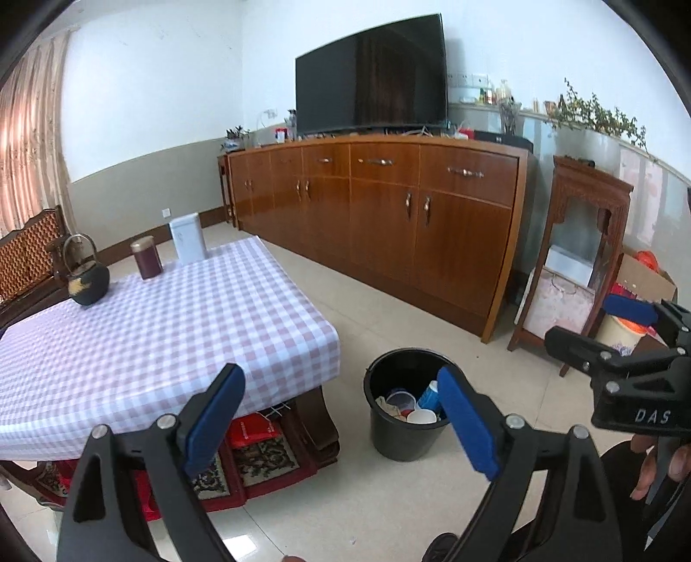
### What distance separates the spot at (x=303, y=451) from the camera in centimetres?
roughly 54.1 centimeters

### how far behind the spot at (x=320, y=452), depth-wise, is the spot at (x=384, y=116) in centimetres?
roughly 61.6 centimeters

### Okay, the spot at (x=264, y=390) versus the spot at (x=301, y=210): which one's closer to the camera?
the spot at (x=264, y=390)

### distance camera the spot at (x=251, y=226)
Give it in centimetres.
roughly 215.8 centimeters

### Camera distance of the spot at (x=290, y=90) in centimetres?
roughly 170.9 centimeters

### Can you estimate how far the spot at (x=290, y=90) is from the spot at (x=320, y=452) in centimetres?
roughly 242.4 centimeters

